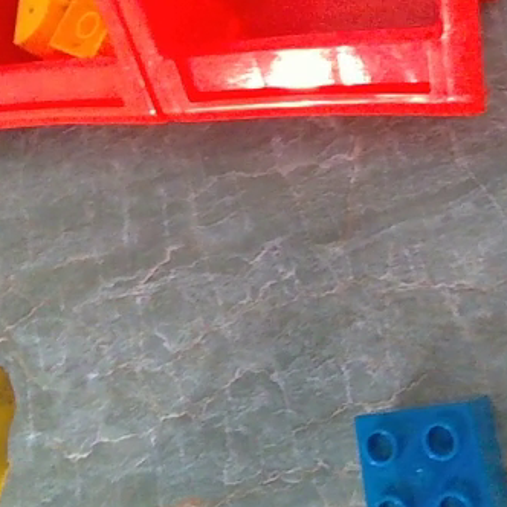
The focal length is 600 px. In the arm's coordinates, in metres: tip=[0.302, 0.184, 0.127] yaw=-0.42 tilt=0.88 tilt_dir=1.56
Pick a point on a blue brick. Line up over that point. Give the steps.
Blue brick: pixel (432, 486)
Where the gripper would land: (464, 386)
Gap right in the picture ≈ -0.002 m
Gap up in the picture ≈ -0.023 m
Picture right, in the arm's axes = (cos(yaw), sin(yaw)) = (cos(-0.42), sin(-0.42)) = (0.913, -0.408)
Picture up, in the arm's axes = (-sin(yaw), cos(yaw)) = (0.408, 0.913)
Move = gap right × picture right + gap up × picture up = -0.002 × (0.913, -0.408) + (-0.023) × (0.408, 0.913) = (-0.011, -0.020) m
Goal = tip + move = (0.302, 0.184) + (-0.011, -0.020) = (0.291, 0.164) m
Distance to move = √((-0.011)² + (-0.020)²) = 0.023 m
Lined up already (within 0.02 m)? 0.023 ≥ 0.02, so no
